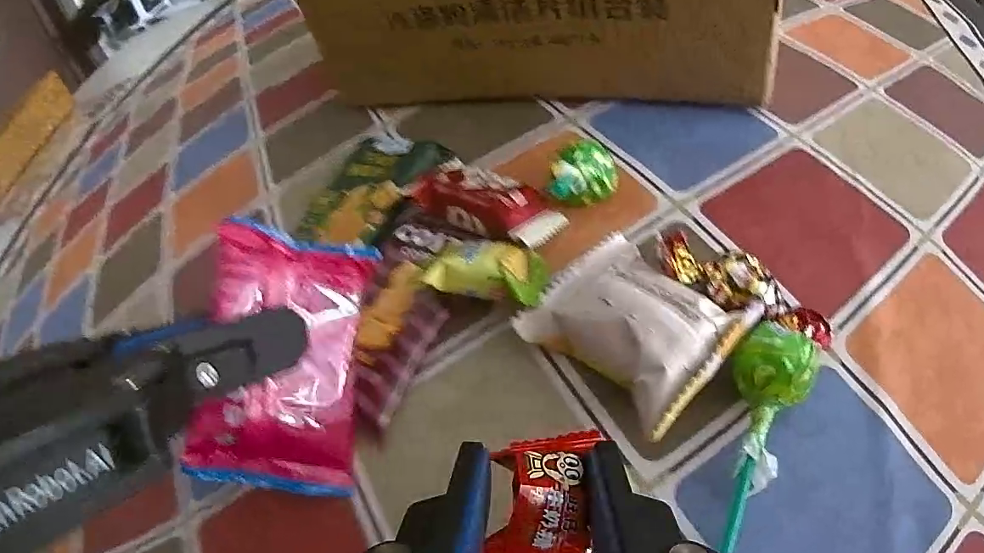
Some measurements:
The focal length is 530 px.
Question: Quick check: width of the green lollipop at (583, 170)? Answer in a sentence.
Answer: The width across the green lollipop at (583, 170) works out to 25 mm.

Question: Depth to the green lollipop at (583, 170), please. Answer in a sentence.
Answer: Judging by eye, the green lollipop at (583, 170) is 187 mm from the camera.

